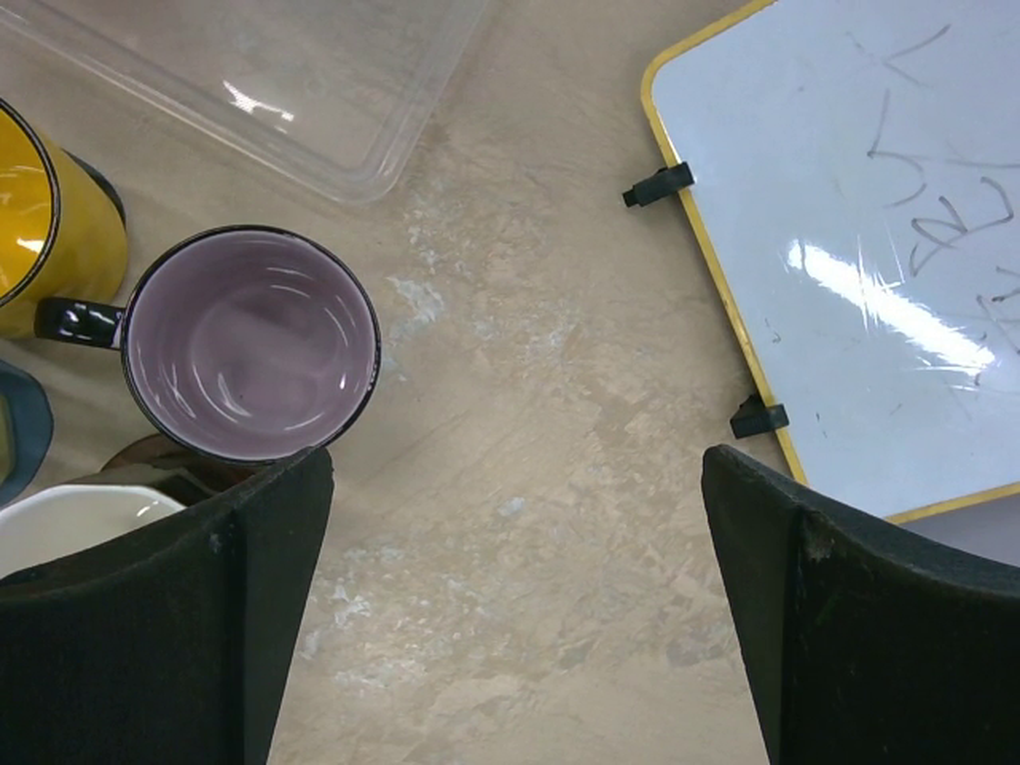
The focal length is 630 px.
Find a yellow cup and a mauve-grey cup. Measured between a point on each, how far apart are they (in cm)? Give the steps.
Yellow cup: pixel (61, 214), depth ≈ 21.5 cm
Mauve-grey cup: pixel (249, 341), depth ≈ 30.6 cm
Offset across the image ≈ 4.6 cm
Depth offset = 30.6 - 21.5 = 9.1 cm
Straight-line distance = √(offset across the image² + depth offset²) = √(4.6² + 9.1²) = 10.2 cm
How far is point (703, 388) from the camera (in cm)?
38.4
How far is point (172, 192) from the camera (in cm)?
30.4
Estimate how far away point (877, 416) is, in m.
0.35
